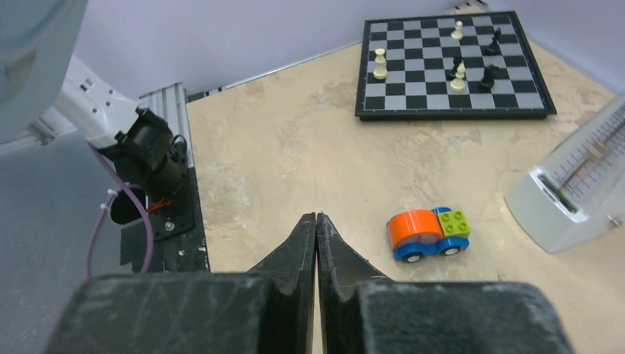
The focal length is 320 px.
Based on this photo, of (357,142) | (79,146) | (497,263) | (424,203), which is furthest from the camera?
(79,146)

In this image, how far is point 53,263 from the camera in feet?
1.594

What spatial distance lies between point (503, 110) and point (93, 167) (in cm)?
73.4

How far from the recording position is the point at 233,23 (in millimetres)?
650

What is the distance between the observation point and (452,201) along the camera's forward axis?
453mm

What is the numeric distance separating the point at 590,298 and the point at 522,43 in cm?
47.2

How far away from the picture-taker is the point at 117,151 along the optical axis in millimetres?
415

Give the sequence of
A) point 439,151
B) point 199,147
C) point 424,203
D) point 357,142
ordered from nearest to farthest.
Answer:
point 424,203
point 439,151
point 357,142
point 199,147

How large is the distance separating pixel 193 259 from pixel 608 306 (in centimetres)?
51.3

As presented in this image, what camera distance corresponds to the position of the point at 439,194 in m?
0.463

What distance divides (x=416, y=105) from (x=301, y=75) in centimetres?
26.3

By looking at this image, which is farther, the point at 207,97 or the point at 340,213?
the point at 207,97

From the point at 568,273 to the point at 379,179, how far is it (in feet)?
0.857

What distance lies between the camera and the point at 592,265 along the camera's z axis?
0.376m

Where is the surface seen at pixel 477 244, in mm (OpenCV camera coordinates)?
(205, 81, 412)

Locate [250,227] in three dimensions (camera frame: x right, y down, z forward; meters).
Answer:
(-0.102, 0.069, 0.479)

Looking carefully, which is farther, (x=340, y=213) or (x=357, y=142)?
(x=357, y=142)

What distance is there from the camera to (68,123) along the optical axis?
67.7cm

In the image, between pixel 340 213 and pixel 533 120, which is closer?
pixel 340 213

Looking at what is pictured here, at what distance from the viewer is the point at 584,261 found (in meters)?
0.380

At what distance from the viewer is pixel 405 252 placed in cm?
39.3

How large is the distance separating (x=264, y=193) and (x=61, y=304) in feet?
1.055

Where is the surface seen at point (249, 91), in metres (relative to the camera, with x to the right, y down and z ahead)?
(-0.146, -0.190, 0.677)
